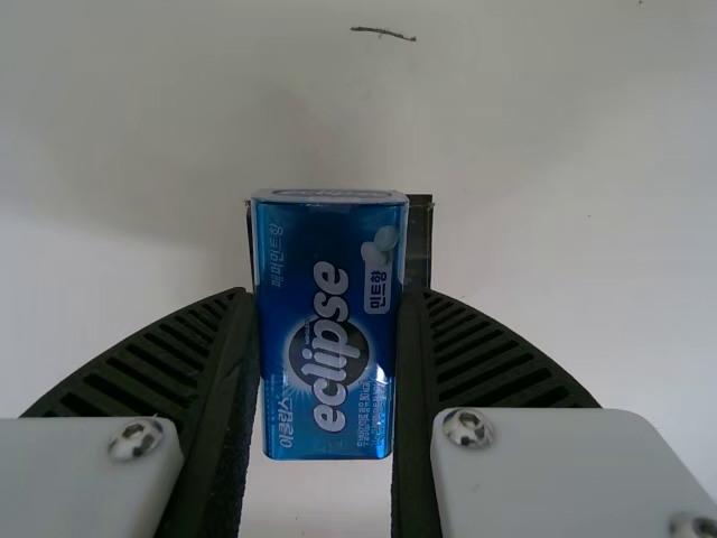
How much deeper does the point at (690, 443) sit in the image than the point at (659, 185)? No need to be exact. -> 2in
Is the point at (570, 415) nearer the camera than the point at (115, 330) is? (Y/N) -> Y
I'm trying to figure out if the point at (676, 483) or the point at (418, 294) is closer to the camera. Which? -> the point at (676, 483)
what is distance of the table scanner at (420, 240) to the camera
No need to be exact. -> 7in
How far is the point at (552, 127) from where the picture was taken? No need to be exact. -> 7in
